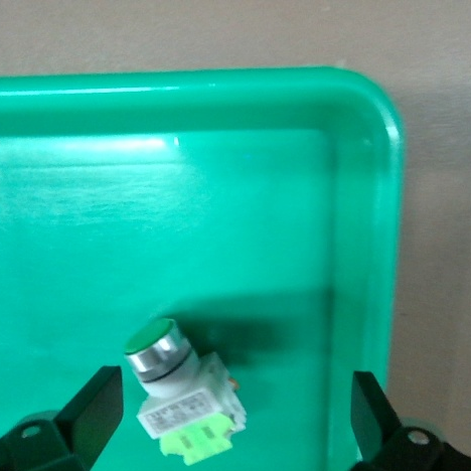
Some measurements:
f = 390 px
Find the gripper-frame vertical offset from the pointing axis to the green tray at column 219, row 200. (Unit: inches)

3.2 in up

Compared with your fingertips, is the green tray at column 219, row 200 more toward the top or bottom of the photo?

Top

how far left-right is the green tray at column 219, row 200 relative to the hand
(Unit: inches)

0.3 in to the left

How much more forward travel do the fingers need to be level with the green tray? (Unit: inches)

Around 0.7 in

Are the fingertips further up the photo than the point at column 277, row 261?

No

